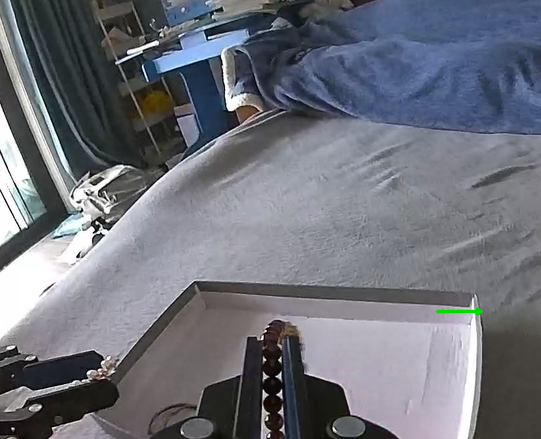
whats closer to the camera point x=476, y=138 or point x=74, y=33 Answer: point x=476, y=138
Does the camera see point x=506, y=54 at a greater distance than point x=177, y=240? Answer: yes
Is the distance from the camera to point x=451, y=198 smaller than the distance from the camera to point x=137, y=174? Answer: yes
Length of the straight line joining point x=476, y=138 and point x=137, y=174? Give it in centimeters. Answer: 149.0
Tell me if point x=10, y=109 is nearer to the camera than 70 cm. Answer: no
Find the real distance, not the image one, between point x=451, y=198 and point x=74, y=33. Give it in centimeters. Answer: 208.4
